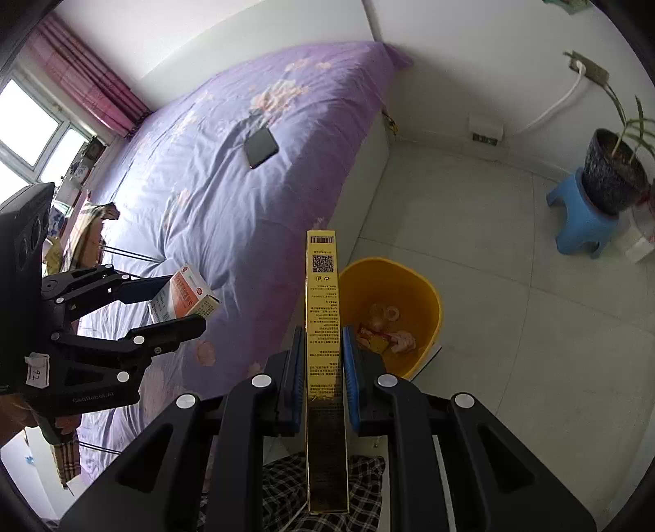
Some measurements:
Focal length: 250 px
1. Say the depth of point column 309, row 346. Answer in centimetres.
Somewhere near 11.5cm.
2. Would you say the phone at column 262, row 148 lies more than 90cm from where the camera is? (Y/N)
N
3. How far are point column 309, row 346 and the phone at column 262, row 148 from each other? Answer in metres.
Just about 0.542m.
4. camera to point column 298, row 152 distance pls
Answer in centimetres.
I'd estimate 46.4cm.
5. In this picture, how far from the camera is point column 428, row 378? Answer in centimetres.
About 66.6cm from the camera.
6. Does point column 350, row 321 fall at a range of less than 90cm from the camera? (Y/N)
Y
